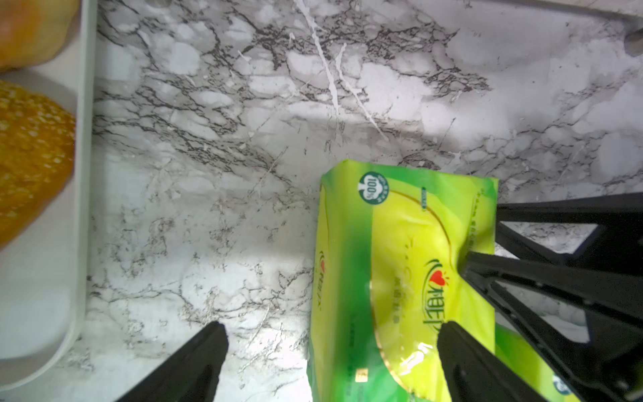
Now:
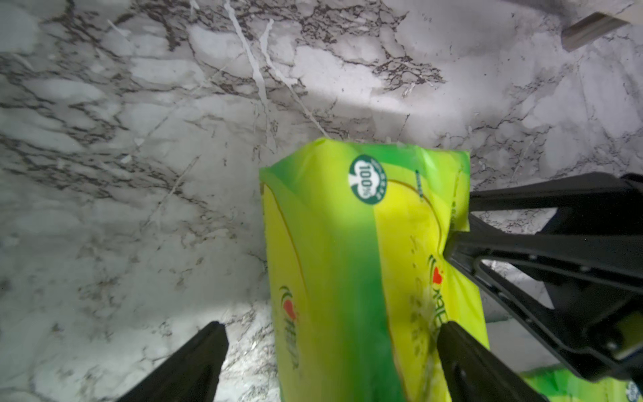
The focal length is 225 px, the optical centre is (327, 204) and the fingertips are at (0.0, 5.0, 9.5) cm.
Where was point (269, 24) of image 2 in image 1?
[343, 47]
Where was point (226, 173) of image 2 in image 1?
[306, 159]
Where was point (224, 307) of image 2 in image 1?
[298, 260]
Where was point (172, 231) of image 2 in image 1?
[268, 199]
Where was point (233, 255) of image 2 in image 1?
[306, 221]
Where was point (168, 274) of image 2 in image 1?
[263, 230]
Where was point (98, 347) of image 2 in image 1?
[218, 273]
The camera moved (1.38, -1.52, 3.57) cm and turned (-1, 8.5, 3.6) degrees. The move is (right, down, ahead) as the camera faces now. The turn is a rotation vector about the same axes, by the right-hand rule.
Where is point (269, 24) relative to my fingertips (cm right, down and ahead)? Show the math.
Match in image 1: (343, 47)
Lens distortion: small, but non-square pixels can throw off triangulation
Depth by eye ≈ 13.2 cm
Right of the camera ≈ -3.5 cm
Down from the camera ≈ -9.9 cm
Offset = (right, down, depth) - fingertips = (-3.5, -9.9, 13.2) - (0.0, 5.0, 9.5) = (-3.5, -14.9, 3.7) cm
Between the fingers? no
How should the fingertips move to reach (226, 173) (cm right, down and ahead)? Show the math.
Match in image 1: (306, 159)
Lens distortion: small
With the camera's turn undone = (306, 159) rotated by (1, -8.5, -3.6) degrees = (268, 156)
Parallax in x = 268 - 226 = 42 px
Pixels from centre = 268 - 327 = -59 px
Depth = (focal length × move right - pixels from centre × move ahead) / parallax = (225 × 1.38 - (-59) × 3.57) / 42 = (310.5 - (-210.63)) / 42 = 521.13 / 42 = 12.4 cm
Right of the camera = (x - centre x) × depth / focal length = (226 - 327) × 12.4 / 225 = -5.6 cm
Down from the camera = (y - centre y) × depth / focal length = (173 - 204) × 12.4 / 225 = -1.7 cm
Offset = (right, down, depth) - fingertips = (-5.6, -1.7, 12.4) - (0.0, 5.0, 9.5) = (-5.6, -6.7, 2.9) cm
Between the fingers? no
